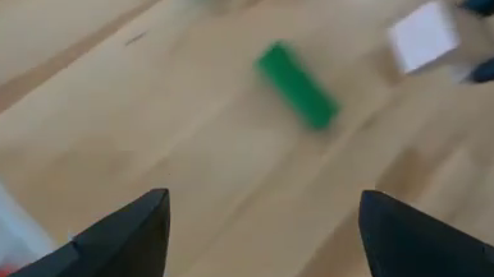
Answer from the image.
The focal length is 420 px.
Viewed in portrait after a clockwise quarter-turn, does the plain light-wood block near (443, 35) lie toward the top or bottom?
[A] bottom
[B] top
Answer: [A] bottom
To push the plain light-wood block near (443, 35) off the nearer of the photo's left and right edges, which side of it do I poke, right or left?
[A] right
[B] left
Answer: [B] left
